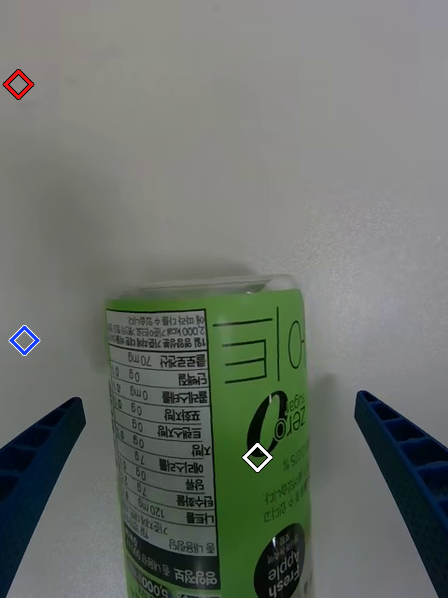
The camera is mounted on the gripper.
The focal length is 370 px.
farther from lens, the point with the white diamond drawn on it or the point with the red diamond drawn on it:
point with the red diamond drawn on it
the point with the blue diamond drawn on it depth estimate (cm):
15.4
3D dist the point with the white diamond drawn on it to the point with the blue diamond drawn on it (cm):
11.2
